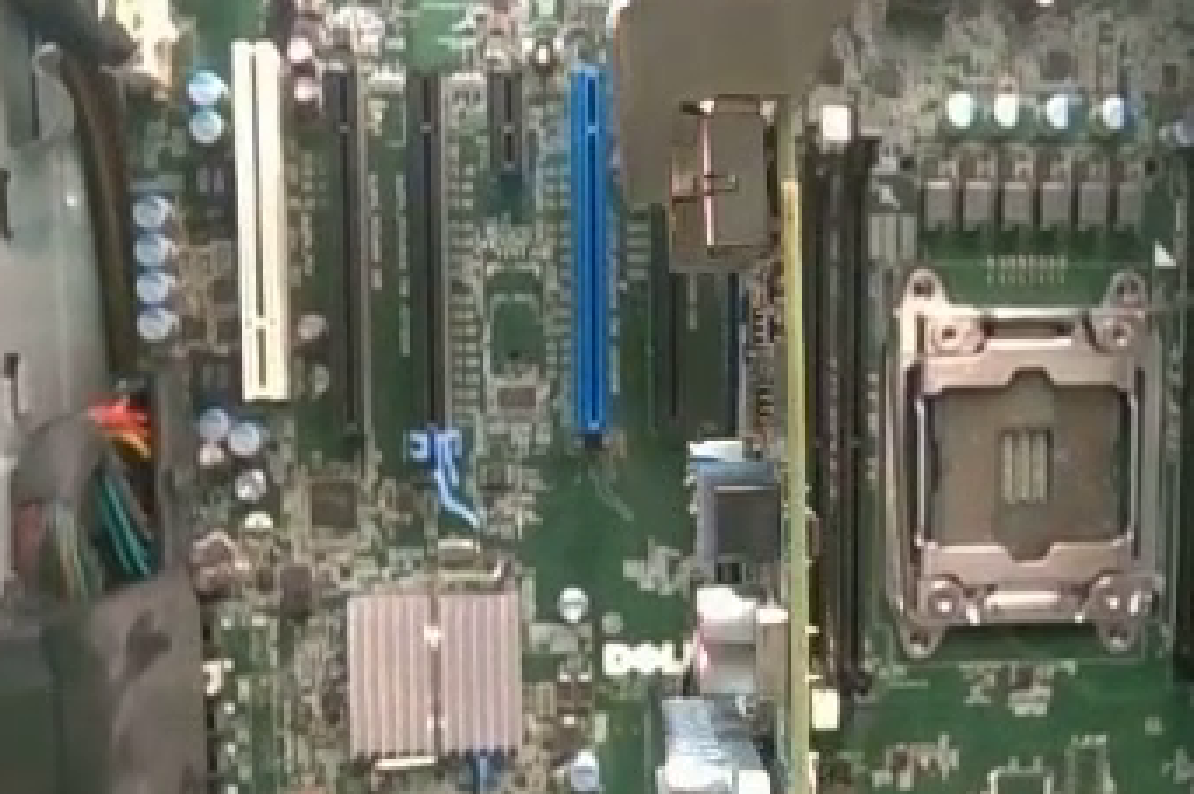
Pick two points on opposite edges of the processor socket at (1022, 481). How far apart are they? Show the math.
Actual span ≈ 8.4 cm
Edges: (1022, 309), (1022, 624)
Apparent span = 624 - 309 = 315 px
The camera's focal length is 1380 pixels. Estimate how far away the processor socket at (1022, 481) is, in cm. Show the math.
Depth = focal length × actual span / apparent span = 1380 × 8.4 / 315 = 36.8 cm
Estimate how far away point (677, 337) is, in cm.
35.7
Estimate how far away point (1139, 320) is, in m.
0.37
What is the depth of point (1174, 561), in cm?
37.7
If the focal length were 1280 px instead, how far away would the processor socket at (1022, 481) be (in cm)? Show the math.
Depth = focal length × actual span / apparent span = 1280 × 8.4 / 315 = 34.1 cm
